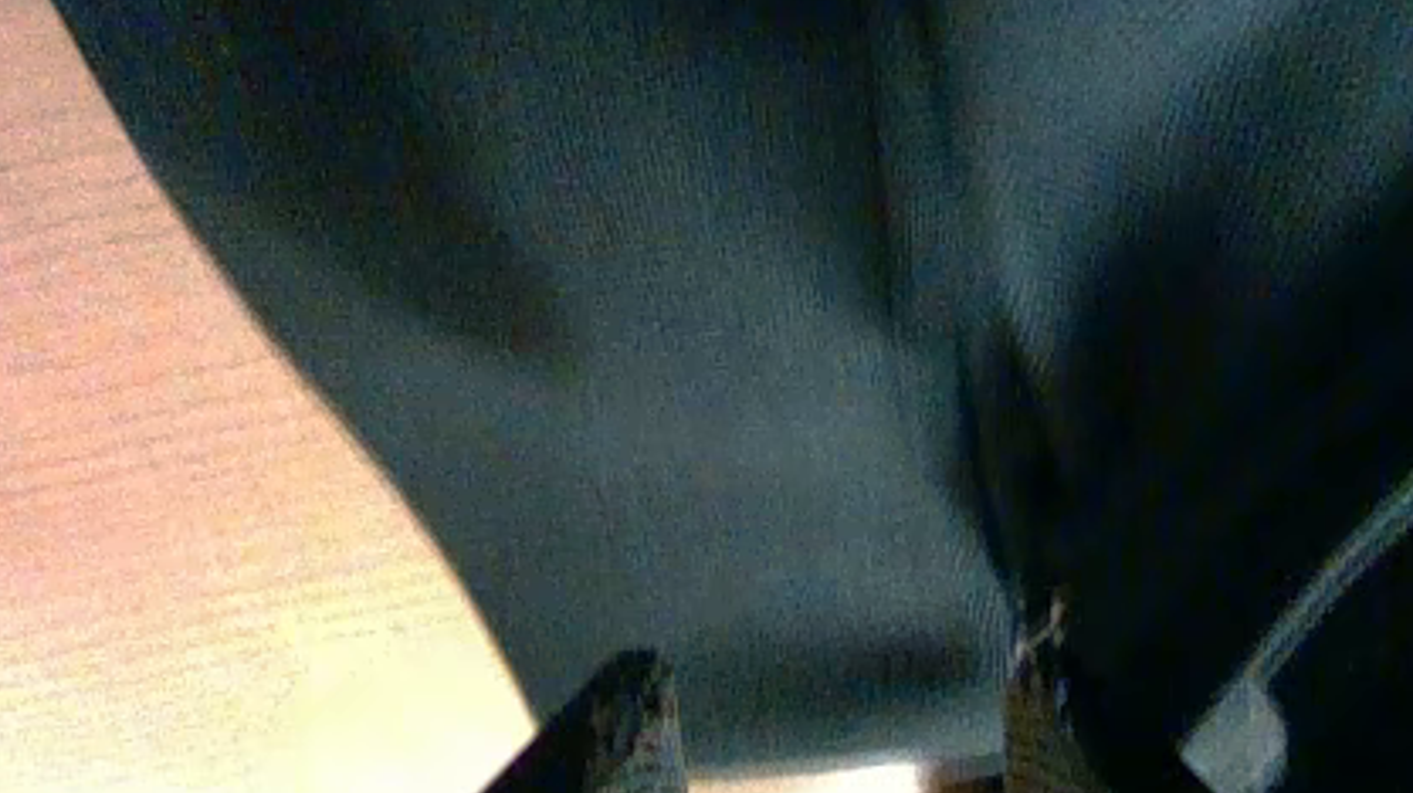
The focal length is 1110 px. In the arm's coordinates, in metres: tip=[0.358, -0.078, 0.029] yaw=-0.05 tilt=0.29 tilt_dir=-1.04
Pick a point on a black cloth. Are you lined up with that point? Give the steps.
Black cloth: at (960, 157)
Going straight down, the gripper lands at: (785, 401)
Error right in the image ≈ 0.017 m
Error up in the image ≈ 0.031 m
Image right, in the arm's axes = (cos(yaw), sin(yaw)) = (cos(-0.05), sin(-0.05)) = (0.999, -0.050)
Image up, in the arm's axes = (-sin(yaw), cos(yaw)) = (0.050, 0.999)
Move = error right * image right + error up * image up = 0.017 * (0.999, -0.050) + 0.031 * (0.050, 0.999) = (0.019, 0.030) m
Goal = tip + move = (0.358, -0.078) + (0.019, 0.030) = (0.377, -0.048) m
Length of the move = sqrt(0.019^2 + 0.030^2) = 0.036 m
Lined up (within 0.02 m)? 0.036 >= 0.02, so no
